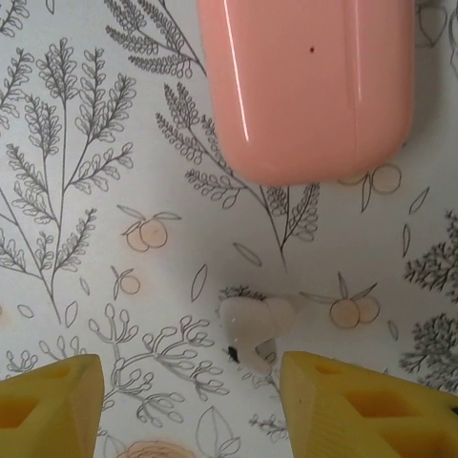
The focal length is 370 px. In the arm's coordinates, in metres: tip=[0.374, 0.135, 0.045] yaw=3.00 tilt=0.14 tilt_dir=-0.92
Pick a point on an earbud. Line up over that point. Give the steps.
Earbud: pixel (255, 322)
Going straight down, the gripper lands at: (199, 304)
Offset right in the image ≈ 0.018 m
Offset up in the image ≈ -0.005 m
Image right, in the arm's axes = (cos(yaw), sin(yaw)) = (cos(3.00), sin(3.00)) = (-0.990, 0.141)
Image up, in the arm's axes = (-sin(yaw), cos(yaw)) = (-0.141, -0.990)
Move = offset right × image right + offset up × image up = 0.018 × (-0.990, 0.141) + (-0.005) × (-0.141, -0.990) = (-0.017, 0.007) m
New position = tip + move = (0.374, 0.135) + (-0.017, 0.007) = (0.357, 0.142) m
Length of the move = √((-0.017)² + 0.007²) = 0.018 m
Lined up to begin with (within 0.02 m)? 0.018 < 0.02, so yes
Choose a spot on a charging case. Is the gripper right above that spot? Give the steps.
Charging case: pixel (312, 76)
Going straight down, the gripper lands at: (199, 304)
Offset right in the image ≈ 0.026 m
Offset up in the image ≈ 0.068 m
Image right, in the arm's axes = (cos(yaw), sin(yaw)) = (cos(3.00), sin(3.00)) = (-0.990, 0.141)
Image up, in the arm's axes = (-sin(yaw), cos(yaw)) = (-0.141, -0.990)
Move = offset right × image right + offset up × image up = 0.026 × (-0.990, 0.141) + 0.068 × (-0.141, -0.990) = (-0.035, -0.064) m
New position = tip + move = (0.374, 0.135) + (-0.035, -0.064) = (0.339, 0.071) m
Length of the move = √((-0.035)² + (-0.064)²) = 0.073 m
Lined up (within 0.02 m)? 0.073 ≥ 0.02, so no
